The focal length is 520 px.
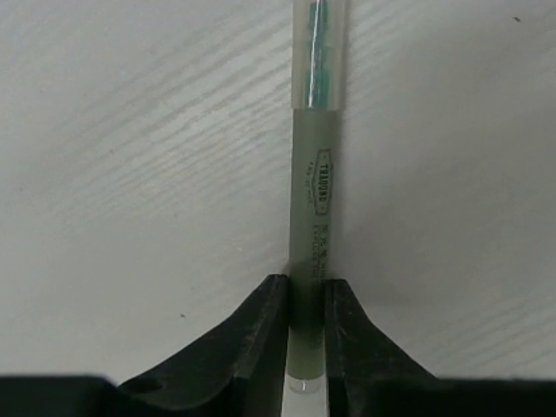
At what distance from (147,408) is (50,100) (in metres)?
0.130

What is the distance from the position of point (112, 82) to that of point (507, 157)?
106 mm

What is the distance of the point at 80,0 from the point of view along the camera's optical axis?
0.471 ft

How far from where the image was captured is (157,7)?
5.50 inches

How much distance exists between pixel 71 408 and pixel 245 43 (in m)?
0.117

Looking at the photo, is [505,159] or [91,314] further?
[91,314]

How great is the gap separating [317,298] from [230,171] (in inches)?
1.68

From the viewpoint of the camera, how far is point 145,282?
15.9cm

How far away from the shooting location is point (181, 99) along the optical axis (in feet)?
0.472

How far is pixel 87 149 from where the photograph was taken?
15.3cm

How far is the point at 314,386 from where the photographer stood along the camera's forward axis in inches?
6.10

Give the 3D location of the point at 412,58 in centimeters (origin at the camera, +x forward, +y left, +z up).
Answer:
(12.9, -3.4, 3.7)

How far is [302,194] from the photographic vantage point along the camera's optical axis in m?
0.140

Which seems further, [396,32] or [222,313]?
[222,313]

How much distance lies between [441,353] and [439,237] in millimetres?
35

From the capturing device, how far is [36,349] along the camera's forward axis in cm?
17.3

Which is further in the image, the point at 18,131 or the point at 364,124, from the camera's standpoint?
the point at 18,131

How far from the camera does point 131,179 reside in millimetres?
152

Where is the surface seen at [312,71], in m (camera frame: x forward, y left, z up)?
(0.133, -0.009, 0.034)

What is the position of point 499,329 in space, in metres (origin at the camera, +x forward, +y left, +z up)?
(0.140, -0.062, -0.034)

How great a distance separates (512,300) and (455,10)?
0.077m
